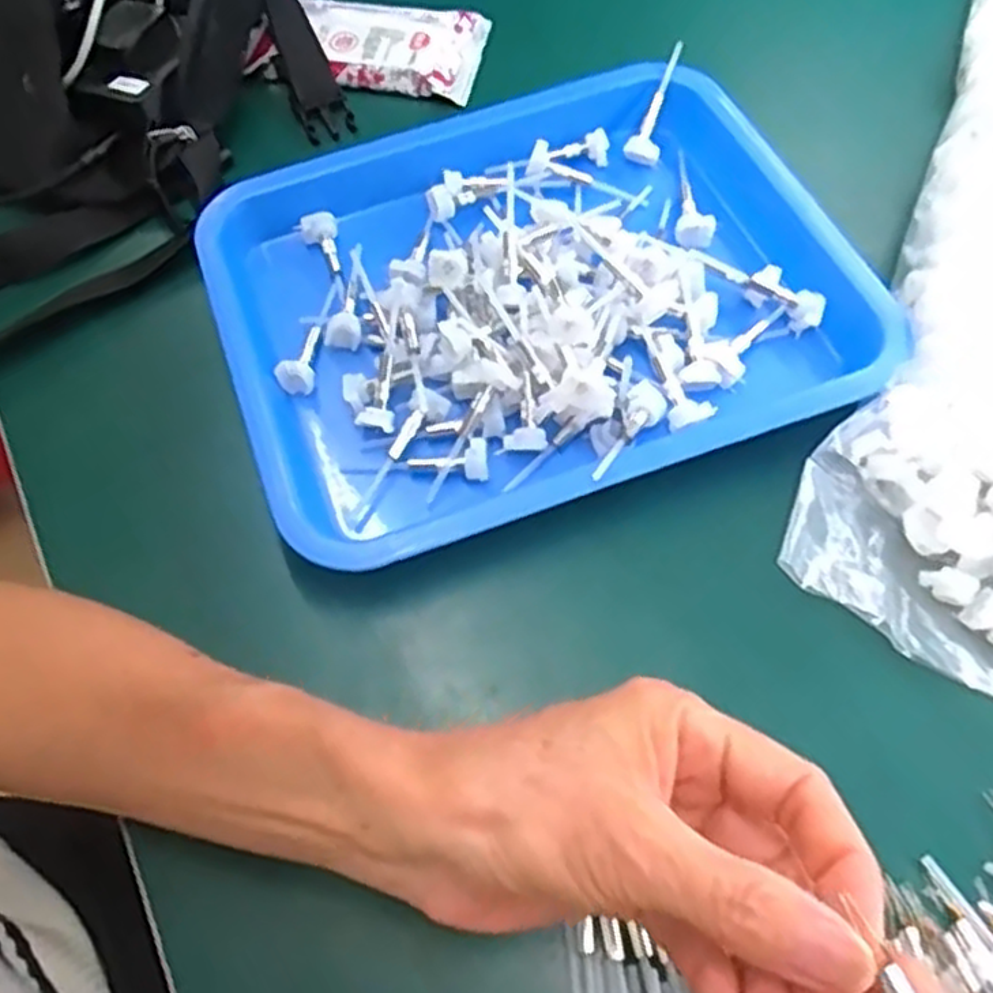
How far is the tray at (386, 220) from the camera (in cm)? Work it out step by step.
Edges: (265, 497), (900, 303)
Actual size ~ 30.9 cm
Size in pixels = sqrt((900 - 265)**2 + (497 - 303)**2) = 664 px
Focal length ~ 900 px
Depth = focal length * actual size / size in pixels = 900 * 30.9 / 664 = 41.9 cm
